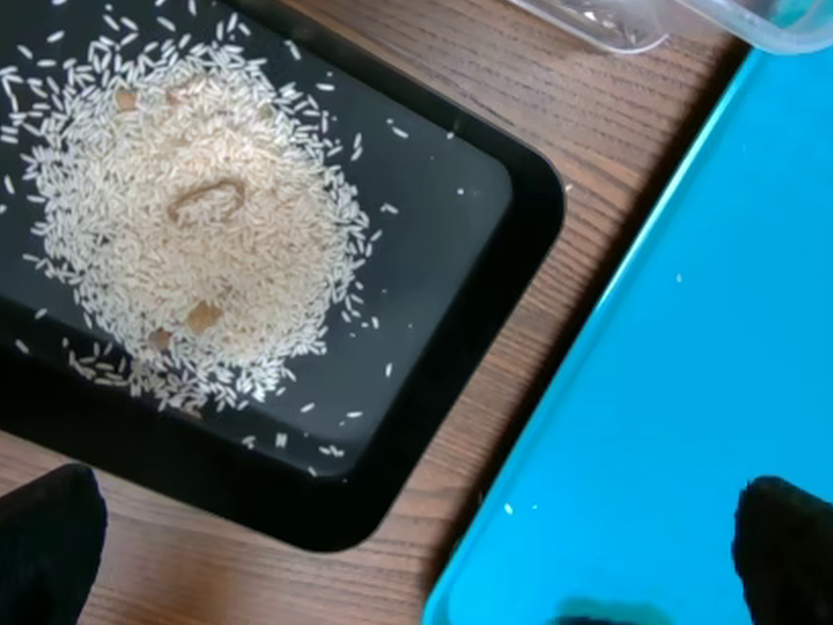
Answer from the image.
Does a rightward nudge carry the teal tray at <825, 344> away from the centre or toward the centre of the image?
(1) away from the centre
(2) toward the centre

(1) away from the centre

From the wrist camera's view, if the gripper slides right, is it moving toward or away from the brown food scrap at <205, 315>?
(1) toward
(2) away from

(2) away from

